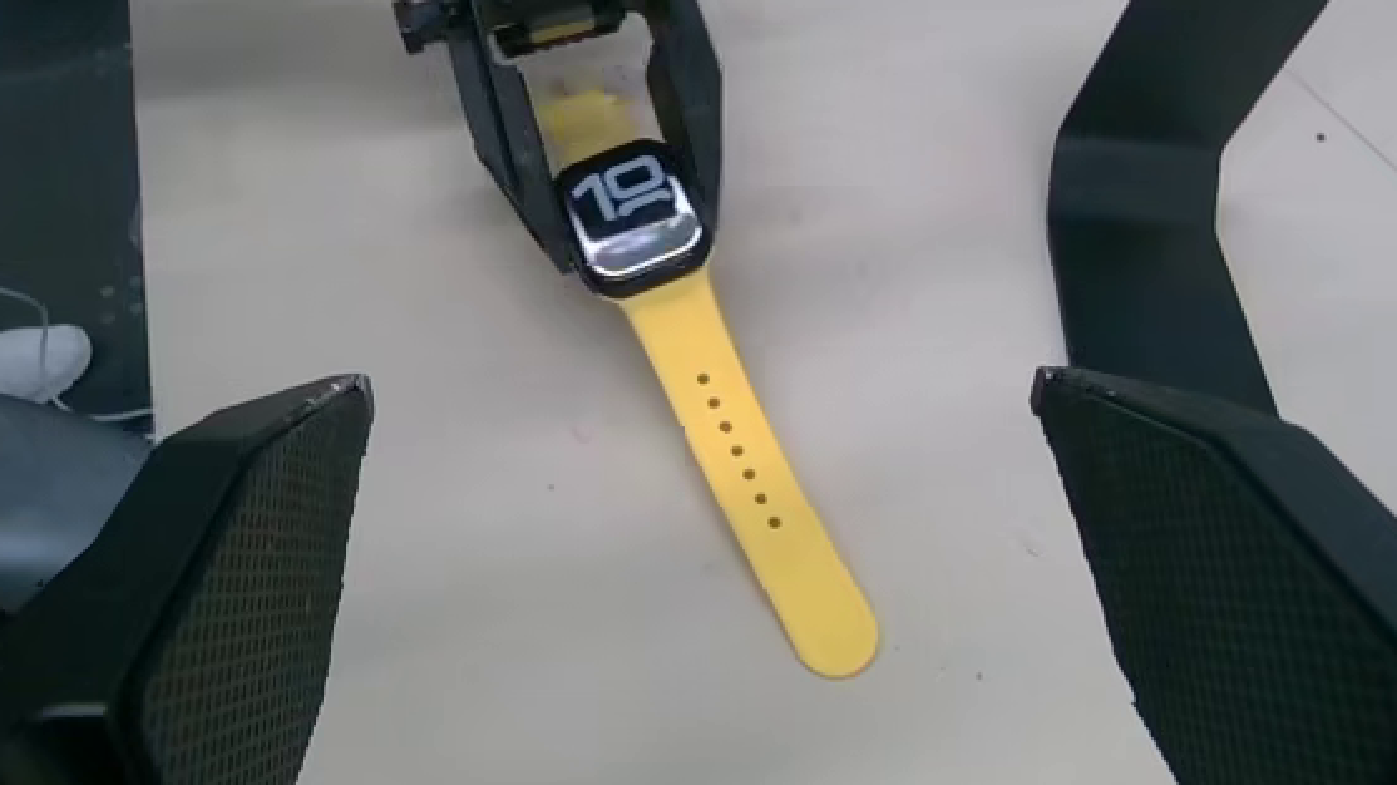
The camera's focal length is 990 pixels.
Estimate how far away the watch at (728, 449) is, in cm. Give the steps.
Actual size ≈ 16.7 cm
Edge pixels: (579, 97), (825, 676)
Apparent size = √((825 - 579)² + (676 - 97)²) = 629 px
Depth = focal length · actual size / apparent size = 990 · 16.7 / 629 = 26.3 cm
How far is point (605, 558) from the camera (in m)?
0.24
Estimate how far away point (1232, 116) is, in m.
0.29
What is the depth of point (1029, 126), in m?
0.32
